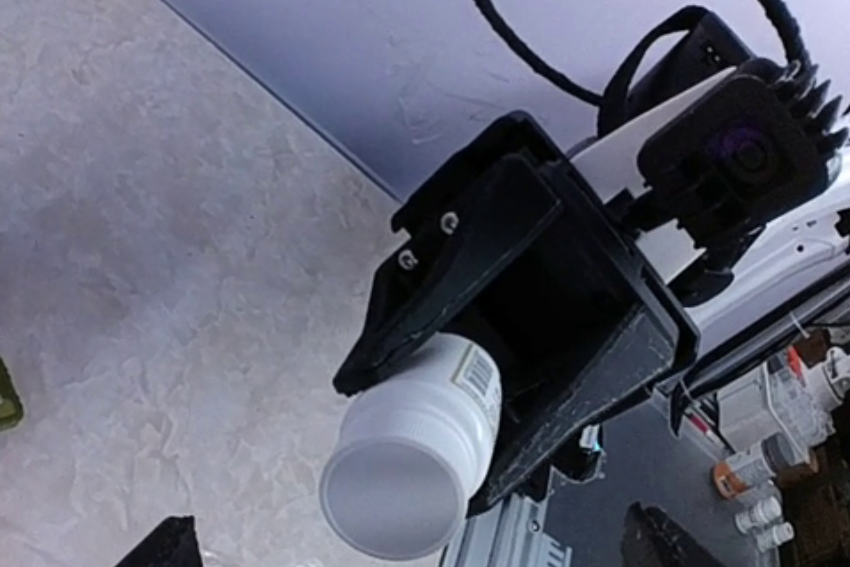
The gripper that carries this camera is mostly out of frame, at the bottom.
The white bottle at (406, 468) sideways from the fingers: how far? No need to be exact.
1 mm to the left
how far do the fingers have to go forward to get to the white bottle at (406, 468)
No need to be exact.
17 mm
